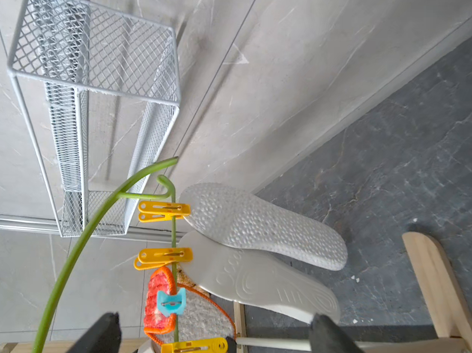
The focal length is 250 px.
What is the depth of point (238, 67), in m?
0.338
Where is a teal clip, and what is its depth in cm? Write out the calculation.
Location: (170, 302)
Edge pixels: (157, 305), (186, 300)
Size in the image = √((186 − 157)² + (305 − 300)²) = 29 px
Actual size ≈ 2.8 cm
Distance from the camera = focal length × actual size ÷ size in the image = 250 × 2.8 ÷ 29 = 24.1 cm
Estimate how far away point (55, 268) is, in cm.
79.8
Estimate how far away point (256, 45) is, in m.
0.311
